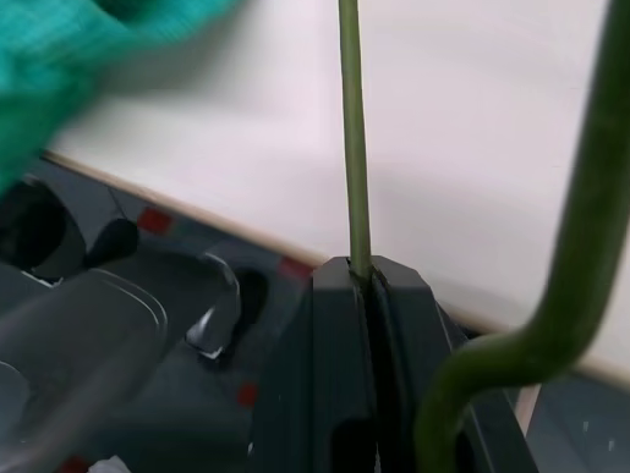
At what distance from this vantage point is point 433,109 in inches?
6.09

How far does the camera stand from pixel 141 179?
0.163 metres

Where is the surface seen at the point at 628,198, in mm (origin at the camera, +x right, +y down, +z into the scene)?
(33, -4, 50)

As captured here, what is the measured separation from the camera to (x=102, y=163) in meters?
0.163

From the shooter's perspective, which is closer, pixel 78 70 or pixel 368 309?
pixel 368 309

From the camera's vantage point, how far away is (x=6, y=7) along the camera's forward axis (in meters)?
0.125

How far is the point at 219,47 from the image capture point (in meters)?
0.160

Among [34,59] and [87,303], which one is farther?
[87,303]

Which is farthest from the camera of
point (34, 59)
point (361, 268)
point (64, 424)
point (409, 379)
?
point (64, 424)

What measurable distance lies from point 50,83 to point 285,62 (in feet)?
0.239

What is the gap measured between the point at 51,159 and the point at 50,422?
0.599 ft

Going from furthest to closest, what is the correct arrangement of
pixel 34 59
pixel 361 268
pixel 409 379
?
pixel 34 59, pixel 361 268, pixel 409 379

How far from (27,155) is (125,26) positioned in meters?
0.063

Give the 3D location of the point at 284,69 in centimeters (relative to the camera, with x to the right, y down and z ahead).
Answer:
(-1.0, -5.6, 15.9)

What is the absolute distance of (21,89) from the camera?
0.450ft

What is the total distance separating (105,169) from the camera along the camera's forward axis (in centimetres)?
16.2

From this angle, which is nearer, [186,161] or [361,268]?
[361,268]

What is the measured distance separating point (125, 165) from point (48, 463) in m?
0.206

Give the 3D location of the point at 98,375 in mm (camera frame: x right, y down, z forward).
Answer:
(-141, 91, 312)

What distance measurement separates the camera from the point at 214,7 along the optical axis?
0.153m

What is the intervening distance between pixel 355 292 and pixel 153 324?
323 mm

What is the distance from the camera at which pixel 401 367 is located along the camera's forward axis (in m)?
0.065

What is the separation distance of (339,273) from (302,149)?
83 mm
